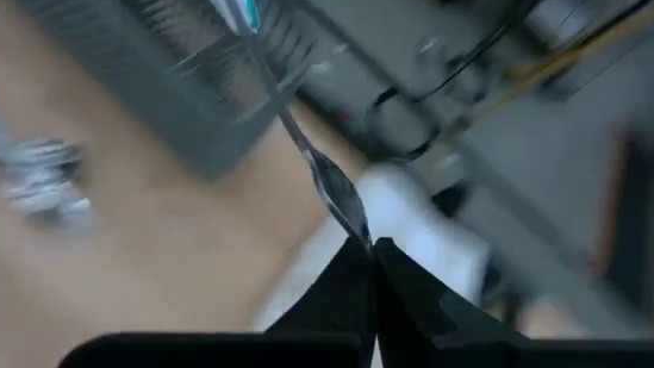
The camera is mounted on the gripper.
From where the picture was taken, point x=487, y=323 is about 61 mm away.
Point x=481, y=206 sits 1695 mm from the camera.
Measured from the camera, point x=651, y=30 is 3075 mm away.
Looking through the camera, point x=469, y=259 is about 445 mm away.
distance from point x=611, y=224 to point x=137, y=307 is roughly 2445 mm
The distance from the camera to point x=611, y=224 minus the distance to point x=137, y=307 comes out to 1745 mm.
Looking through the camera, point x=388, y=353 is about 83 mm away.
